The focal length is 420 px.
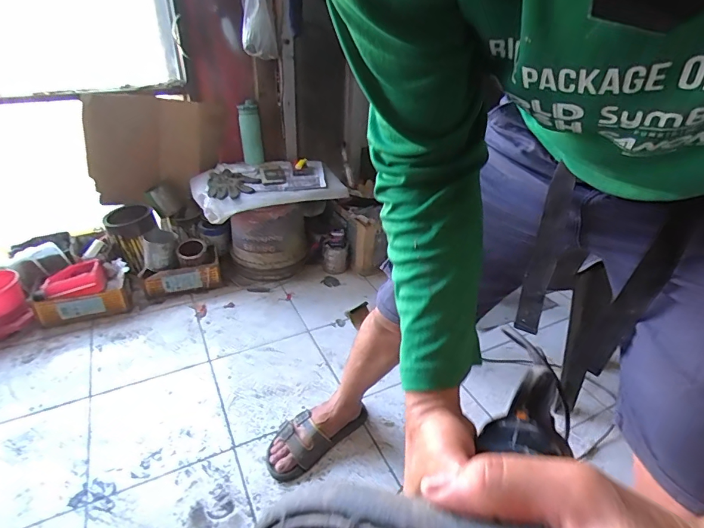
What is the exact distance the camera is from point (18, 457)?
912mm

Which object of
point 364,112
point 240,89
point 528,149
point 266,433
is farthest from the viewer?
point 364,112

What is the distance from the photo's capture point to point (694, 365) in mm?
416

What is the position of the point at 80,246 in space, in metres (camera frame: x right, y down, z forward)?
(-0.893, -0.058, 1.381)

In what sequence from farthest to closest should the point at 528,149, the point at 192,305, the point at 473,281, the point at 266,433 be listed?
the point at 192,305
the point at 266,433
the point at 528,149
the point at 473,281

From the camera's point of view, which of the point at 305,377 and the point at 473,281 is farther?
the point at 305,377

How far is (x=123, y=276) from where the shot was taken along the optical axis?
1.323 m

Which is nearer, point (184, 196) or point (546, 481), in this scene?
point (546, 481)

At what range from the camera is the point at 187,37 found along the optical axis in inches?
54.83

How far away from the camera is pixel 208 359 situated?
1.184 m

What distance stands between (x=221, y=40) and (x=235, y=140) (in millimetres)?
341

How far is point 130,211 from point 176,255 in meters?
0.291

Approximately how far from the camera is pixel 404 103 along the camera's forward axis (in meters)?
0.320

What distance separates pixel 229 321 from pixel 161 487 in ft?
1.688

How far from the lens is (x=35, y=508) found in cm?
82.3

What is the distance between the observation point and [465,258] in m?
0.373

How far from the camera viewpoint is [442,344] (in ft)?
1.166

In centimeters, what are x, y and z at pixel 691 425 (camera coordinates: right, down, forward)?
(33.1, 15.8, 41.0)

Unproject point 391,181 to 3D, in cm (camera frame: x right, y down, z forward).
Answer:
(3.6, -7.6, 39.0)

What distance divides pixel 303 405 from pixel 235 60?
120.4 centimetres

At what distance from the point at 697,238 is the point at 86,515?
108.3 cm

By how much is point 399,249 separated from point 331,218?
1.214 meters

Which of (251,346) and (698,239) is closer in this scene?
(698,239)
